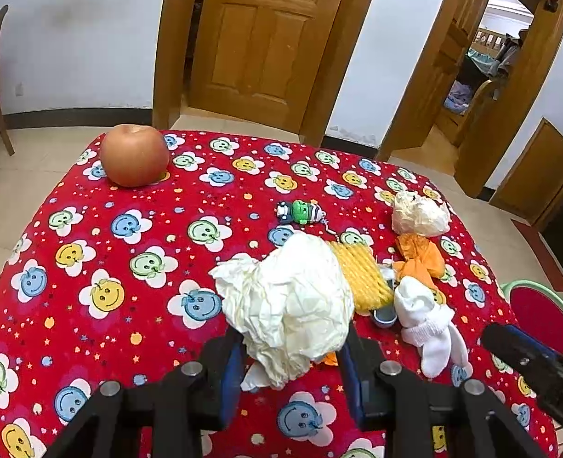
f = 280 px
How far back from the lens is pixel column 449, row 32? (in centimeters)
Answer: Maybe 130.2 centimeters.
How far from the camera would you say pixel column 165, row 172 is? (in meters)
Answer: 0.298 meters or so.
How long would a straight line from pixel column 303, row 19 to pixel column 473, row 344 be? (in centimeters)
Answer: approx 164.3 centimeters
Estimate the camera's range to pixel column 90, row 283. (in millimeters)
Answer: About 178 millimeters.
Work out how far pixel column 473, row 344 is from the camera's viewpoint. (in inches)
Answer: Around 8.3 inches.
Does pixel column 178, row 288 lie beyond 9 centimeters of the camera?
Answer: Yes
